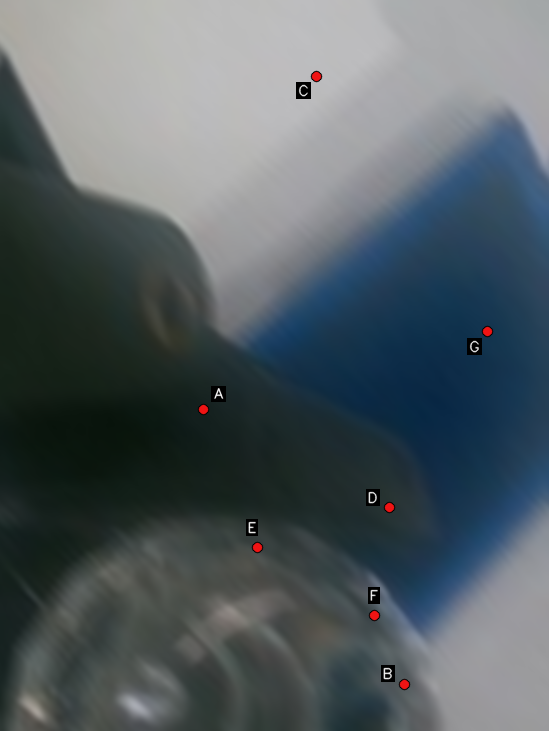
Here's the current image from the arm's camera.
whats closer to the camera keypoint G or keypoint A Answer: keypoint A
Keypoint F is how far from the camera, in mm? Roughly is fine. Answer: 92
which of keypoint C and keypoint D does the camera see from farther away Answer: keypoint C
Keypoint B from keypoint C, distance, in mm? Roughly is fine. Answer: 204
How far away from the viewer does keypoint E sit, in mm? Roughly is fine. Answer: 90
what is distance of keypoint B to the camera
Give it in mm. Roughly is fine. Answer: 90
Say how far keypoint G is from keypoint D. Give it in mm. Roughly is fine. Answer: 181
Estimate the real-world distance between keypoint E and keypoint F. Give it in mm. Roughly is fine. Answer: 12
